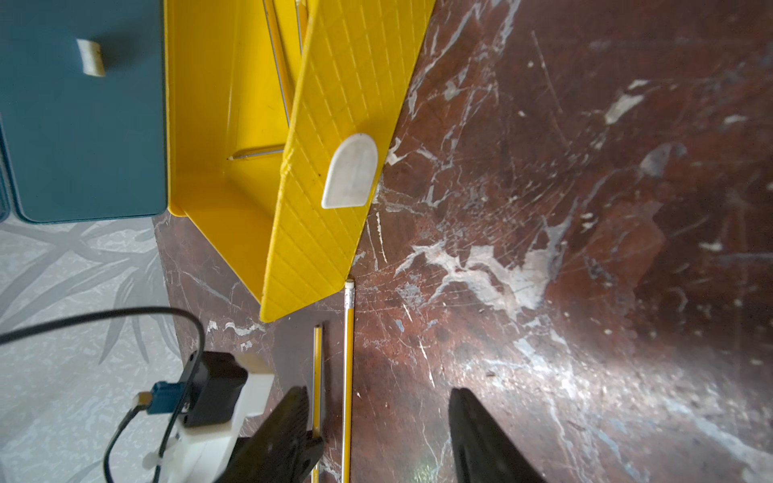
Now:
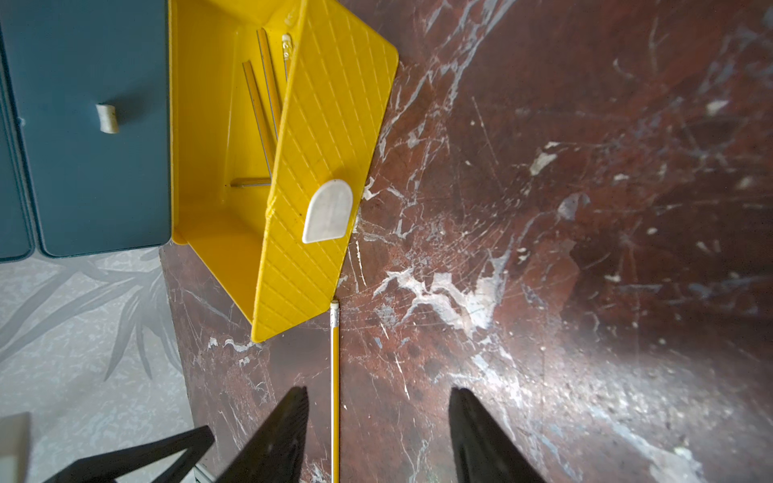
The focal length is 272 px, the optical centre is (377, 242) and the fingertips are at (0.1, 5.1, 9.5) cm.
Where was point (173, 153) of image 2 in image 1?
[169, 109]
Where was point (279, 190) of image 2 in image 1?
[297, 140]
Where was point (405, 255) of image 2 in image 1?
[436, 227]
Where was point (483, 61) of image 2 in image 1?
out of view
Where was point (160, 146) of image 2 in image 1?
[155, 99]
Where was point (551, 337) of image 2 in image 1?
[620, 318]
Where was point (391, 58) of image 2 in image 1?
out of view
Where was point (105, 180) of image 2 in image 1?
[90, 135]
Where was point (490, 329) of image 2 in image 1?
[540, 309]
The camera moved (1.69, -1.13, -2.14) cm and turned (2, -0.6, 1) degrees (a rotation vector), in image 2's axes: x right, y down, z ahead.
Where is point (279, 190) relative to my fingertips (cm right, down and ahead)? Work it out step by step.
Match in image 1: (297, 140)
Lens distortion: small, but non-square pixels can throw off triangulation
Estimated depth ≈ 14.4 cm
Right of the camera ≈ -5.2 cm
Down from the camera ≈ -2.6 cm
Offset = (right, down, depth) − fingertips = (-5.2, -2.6, 14.4) − (0.1, 5.1, 9.5) = (-5.3, -7.7, 4.9) cm
Between the fingers? no
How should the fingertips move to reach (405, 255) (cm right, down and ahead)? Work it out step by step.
Match in image 1: (436, 227)
Lens distortion: small
Without the rotation = (436, 227) rotated by (-2, 0.6, -1) degrees = (439, 235)
Parallax in x = 439 − 405 = 34 px
Pixels from centre = 439 − 377 = 62 px
Depth = (focal length × move right − pixels from centre × move ahead) ÷ parallax = (272 × 1.69 − 62 × (-2.14)) ÷ 34 = (459.68 − (-132.68)) ÷ 34 = 592.36 ÷ 34 = 17.4 cm
Right of the camera = (x − centre x) × depth ÷ focal length = (405 − 377) × 17.4 ÷ 272 = 1.8 cm
Down from the camera = (y − centre y) × depth ÷ focal length = (255 − 242) × 17.4 ÷ 272 = 0.8 cm
Offset = (right, down, depth) − fingertips = (1.8, 0.8, 17.4) − (0.1, 5.1, 9.5) = (1.7, -4.3, 7.9) cm
Between the fingers? no
